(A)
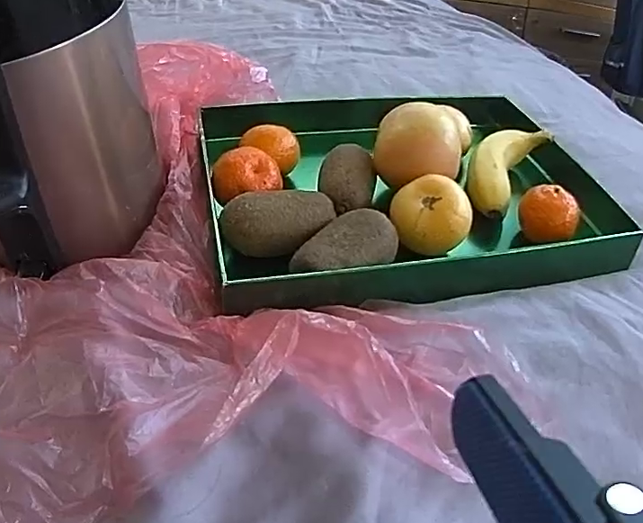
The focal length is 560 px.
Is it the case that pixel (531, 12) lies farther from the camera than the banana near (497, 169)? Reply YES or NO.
YES
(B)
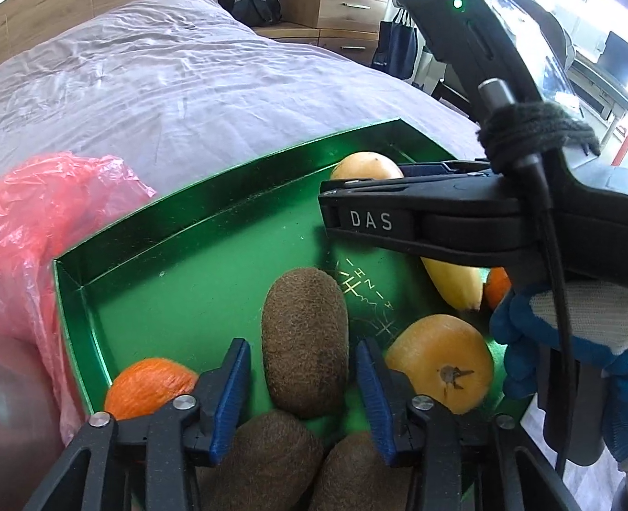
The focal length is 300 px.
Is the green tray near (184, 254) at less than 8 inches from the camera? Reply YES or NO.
YES
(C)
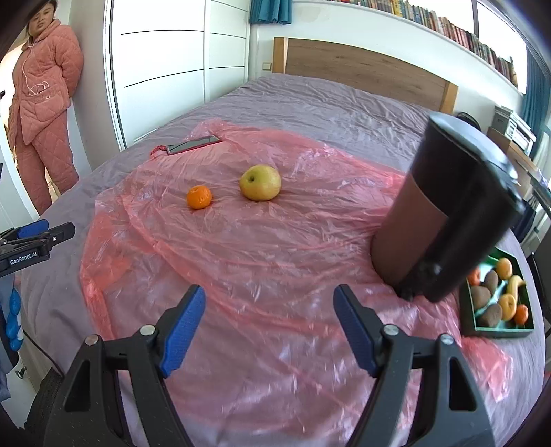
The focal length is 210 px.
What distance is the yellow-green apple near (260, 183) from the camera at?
14.1 inches
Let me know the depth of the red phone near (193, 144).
21.9 inches
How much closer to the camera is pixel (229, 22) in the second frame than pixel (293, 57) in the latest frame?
20.3 inches
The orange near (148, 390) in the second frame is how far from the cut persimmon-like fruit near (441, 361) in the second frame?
4.5 inches
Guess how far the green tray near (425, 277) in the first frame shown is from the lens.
12.3 inches
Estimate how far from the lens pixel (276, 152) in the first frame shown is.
15.2 inches
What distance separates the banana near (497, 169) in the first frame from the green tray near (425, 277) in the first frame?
5.1 inches
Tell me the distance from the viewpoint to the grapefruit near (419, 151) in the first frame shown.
14.4 inches
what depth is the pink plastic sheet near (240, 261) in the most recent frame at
10.8 inches
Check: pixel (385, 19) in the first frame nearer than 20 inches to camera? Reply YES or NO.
NO
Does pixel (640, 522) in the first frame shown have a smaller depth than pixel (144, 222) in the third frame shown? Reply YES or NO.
YES
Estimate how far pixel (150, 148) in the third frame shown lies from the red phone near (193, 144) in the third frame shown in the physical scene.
5.5 inches
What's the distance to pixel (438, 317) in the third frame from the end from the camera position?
11.8 inches
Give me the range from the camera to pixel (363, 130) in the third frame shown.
28.2 inches
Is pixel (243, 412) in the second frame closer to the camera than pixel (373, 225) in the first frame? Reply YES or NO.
YES
